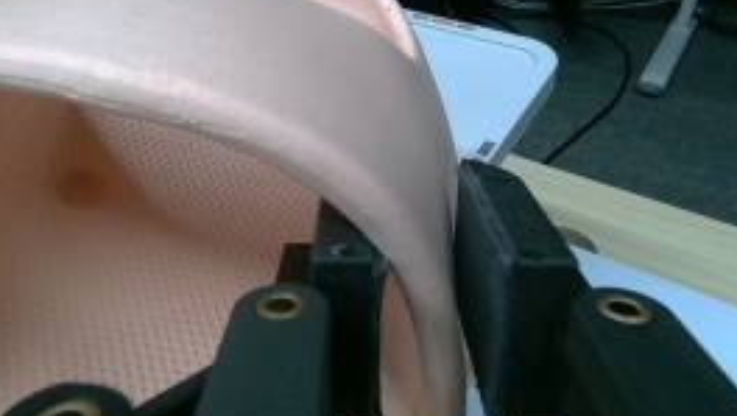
The spot at (73, 135) or the spot at (252, 319), farther from camera?
the spot at (73, 135)
In this picture, how far from the camera is the spot at (82, 286)? A rough figure will do. Spell it out.
sixteen centimetres
Verify: the spot at (140, 386) has smaller depth from the camera than the spot at (124, 202).
yep
Please identify which of the spot at (682, 12) and the spot at (174, 283) is nearest the camera.
the spot at (174, 283)
Distance between the spot at (252, 319) and the spot at (682, 12) please
A rough figure will do. Spell it out.
two hundred two centimetres
